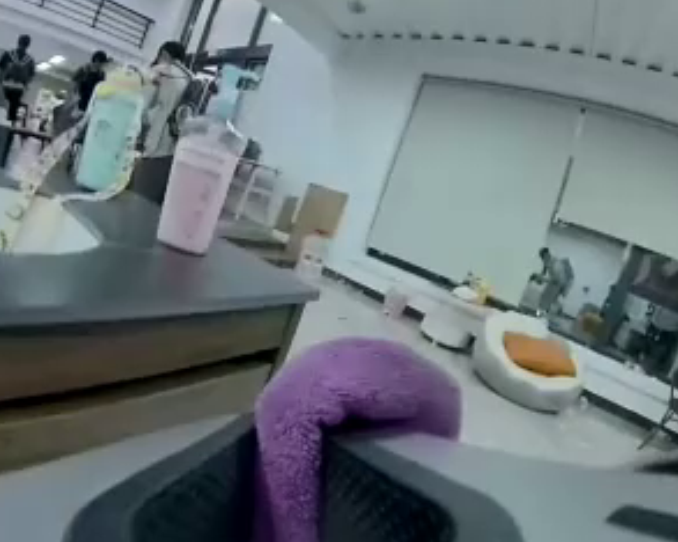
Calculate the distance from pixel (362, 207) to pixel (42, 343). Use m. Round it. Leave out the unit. 3.9
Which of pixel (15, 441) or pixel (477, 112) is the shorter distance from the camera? pixel (15, 441)
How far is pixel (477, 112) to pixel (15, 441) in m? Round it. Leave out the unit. 4.0
